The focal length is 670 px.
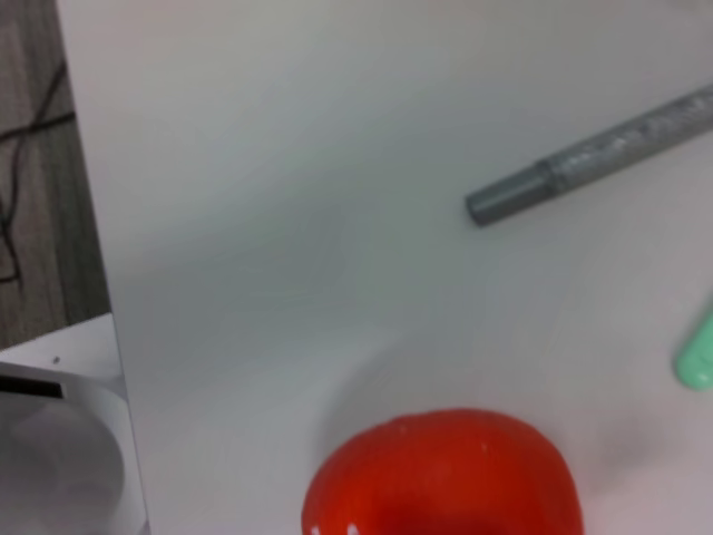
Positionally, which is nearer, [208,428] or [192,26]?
[208,428]

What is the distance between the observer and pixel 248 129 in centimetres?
29.6

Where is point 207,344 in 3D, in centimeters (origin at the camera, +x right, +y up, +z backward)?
(-6.3, -3.1, -27.4)

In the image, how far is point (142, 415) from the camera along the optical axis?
0.893 ft

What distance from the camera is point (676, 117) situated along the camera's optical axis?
0.250 meters

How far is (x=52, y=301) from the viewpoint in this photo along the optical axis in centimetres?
120.3

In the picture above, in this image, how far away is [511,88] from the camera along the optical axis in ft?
0.905

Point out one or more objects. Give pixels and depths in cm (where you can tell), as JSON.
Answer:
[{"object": "orange", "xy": [446, 474]}, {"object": "grey glue", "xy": [601, 151], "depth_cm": 25.2}]

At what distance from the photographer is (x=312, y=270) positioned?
0.273m

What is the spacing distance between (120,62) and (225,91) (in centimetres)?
5.7

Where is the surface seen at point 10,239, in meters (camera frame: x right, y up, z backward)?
(-0.651, 0.055, -1.255)

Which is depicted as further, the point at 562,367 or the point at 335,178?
the point at 335,178

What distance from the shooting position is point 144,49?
12.51 inches

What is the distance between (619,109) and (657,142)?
2.2 centimetres

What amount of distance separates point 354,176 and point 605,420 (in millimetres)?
134

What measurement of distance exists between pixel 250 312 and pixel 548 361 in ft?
0.386

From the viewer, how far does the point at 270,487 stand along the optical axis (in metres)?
0.254

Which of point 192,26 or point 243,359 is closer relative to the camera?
point 243,359
